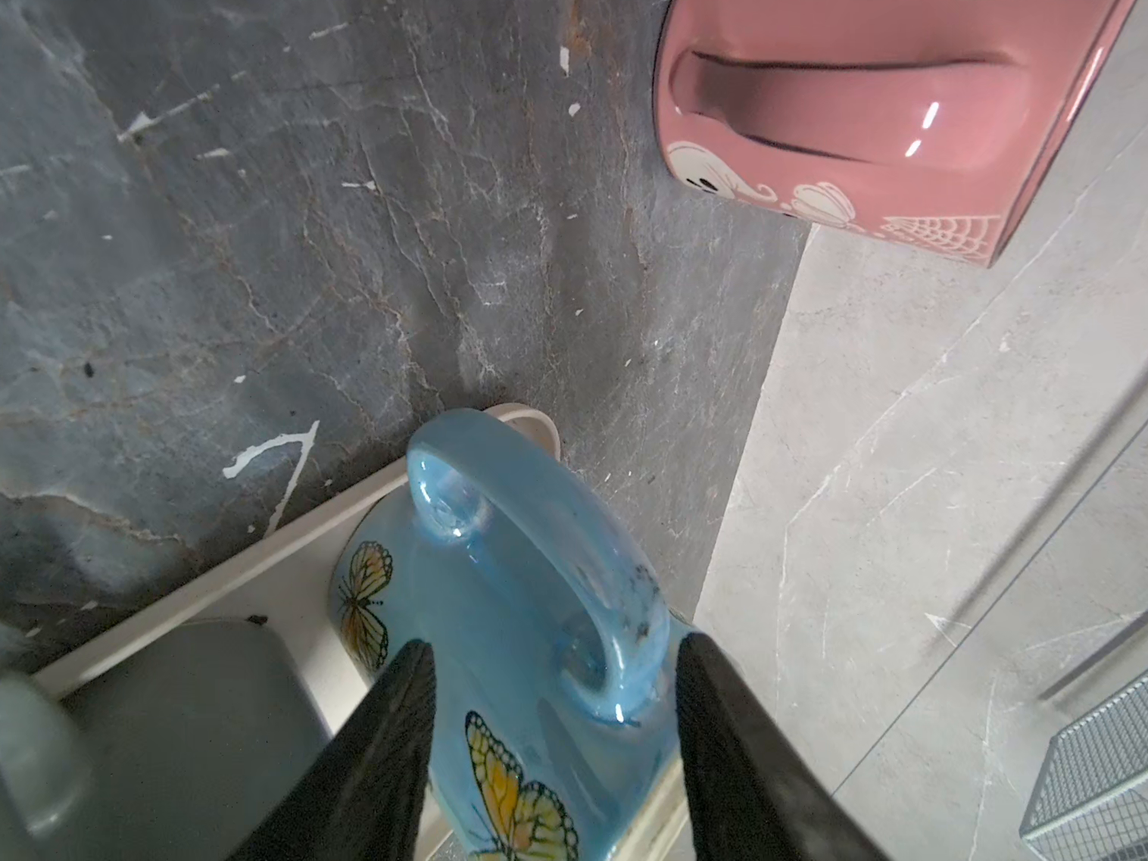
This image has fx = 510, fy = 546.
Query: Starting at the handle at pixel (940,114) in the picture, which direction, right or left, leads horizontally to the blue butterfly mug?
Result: Left.
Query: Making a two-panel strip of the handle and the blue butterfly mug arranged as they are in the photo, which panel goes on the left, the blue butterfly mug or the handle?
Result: The blue butterfly mug.
